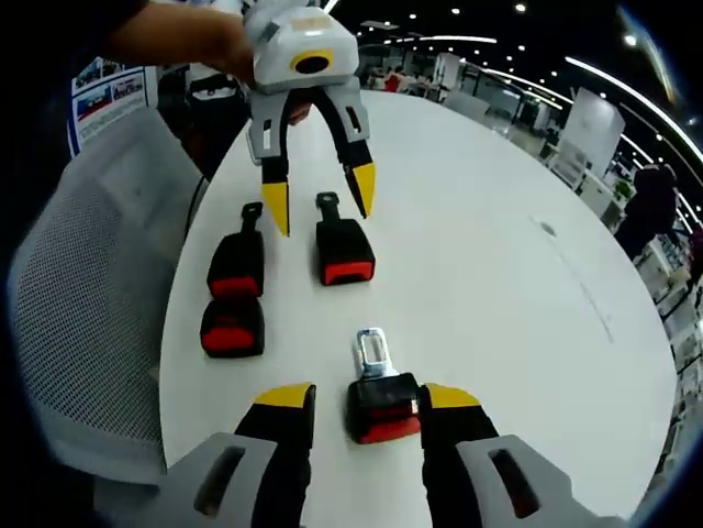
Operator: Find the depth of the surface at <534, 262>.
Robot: Its depth is about 11.3 in.
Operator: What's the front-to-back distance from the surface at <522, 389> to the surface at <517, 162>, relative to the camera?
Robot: Roughly 18.4 in.
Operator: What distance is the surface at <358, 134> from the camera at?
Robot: Its depth is about 7.2 in.
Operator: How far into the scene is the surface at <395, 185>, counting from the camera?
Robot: Maybe 14.2 in.
